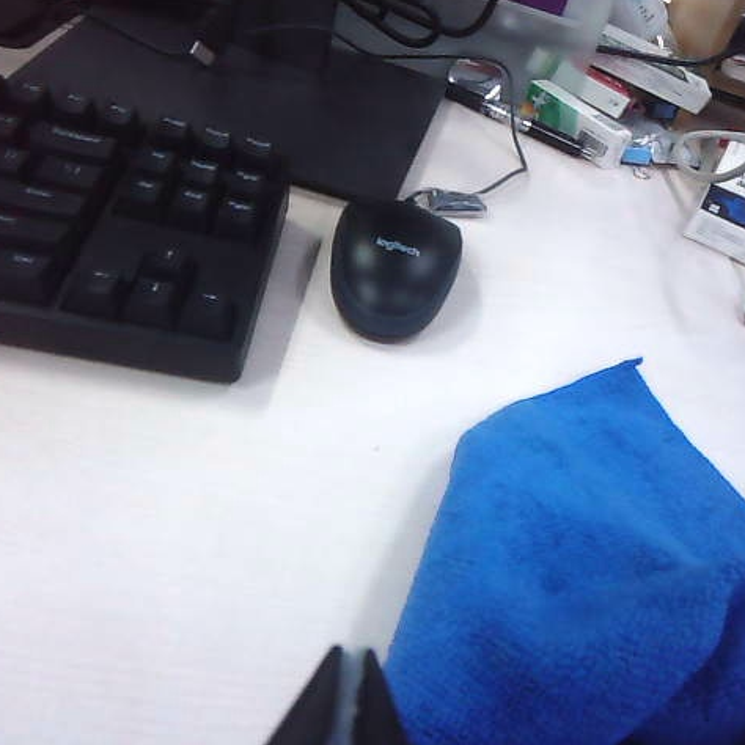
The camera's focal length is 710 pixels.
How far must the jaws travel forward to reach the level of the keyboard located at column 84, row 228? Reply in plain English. Looking down the gripper's axis, the fingertips are behind the keyboard by 0.209 m.
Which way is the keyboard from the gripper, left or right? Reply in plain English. With respect to the fingers, the keyboard is located on the left.
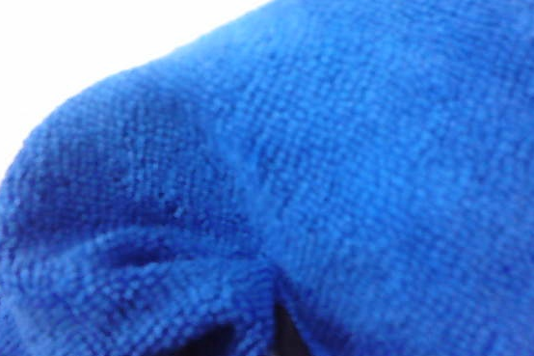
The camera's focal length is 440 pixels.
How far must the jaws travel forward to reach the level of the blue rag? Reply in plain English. Looking down the gripper's axis, the fingertips are behind the blue rag by 0.019 m.
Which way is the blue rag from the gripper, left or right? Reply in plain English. With respect to the fingers, the blue rag is located on the right.
